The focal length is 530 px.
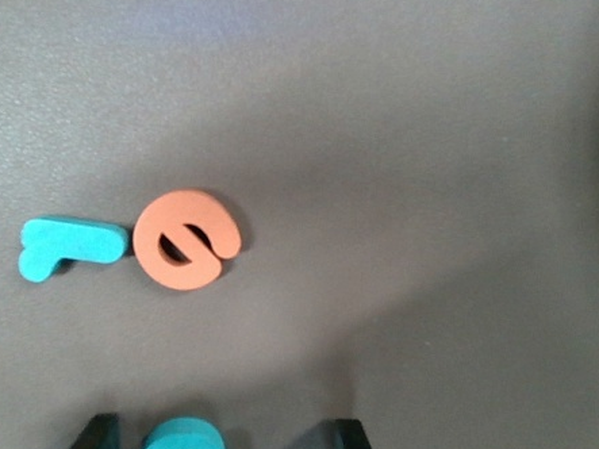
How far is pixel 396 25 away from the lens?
13.9 cm

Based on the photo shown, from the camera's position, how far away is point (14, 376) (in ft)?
0.46

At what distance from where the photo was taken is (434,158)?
145 mm

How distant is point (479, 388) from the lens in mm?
156

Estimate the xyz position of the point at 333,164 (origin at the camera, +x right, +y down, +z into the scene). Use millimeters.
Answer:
(9, -16, 142)

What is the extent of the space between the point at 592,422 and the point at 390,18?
0.13 m

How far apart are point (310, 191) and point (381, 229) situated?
0.02m

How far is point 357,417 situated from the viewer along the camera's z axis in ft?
0.50

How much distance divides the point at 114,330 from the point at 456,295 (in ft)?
0.32

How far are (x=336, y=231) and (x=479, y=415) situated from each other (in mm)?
72

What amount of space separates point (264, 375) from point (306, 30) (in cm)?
9.4

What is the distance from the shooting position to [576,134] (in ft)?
0.48

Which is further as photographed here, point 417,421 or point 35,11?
point 417,421

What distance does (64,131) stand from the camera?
0.435ft

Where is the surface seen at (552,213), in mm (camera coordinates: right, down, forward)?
(70, -3, 151)

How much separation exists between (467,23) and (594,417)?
0.12m

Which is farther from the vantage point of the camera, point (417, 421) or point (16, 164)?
point (417, 421)

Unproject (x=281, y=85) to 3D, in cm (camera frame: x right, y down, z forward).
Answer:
(-0.5, -3.6, 13.8)

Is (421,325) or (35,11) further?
(421,325)

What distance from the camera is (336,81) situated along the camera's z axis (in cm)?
13.9

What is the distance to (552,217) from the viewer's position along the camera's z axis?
15.1cm
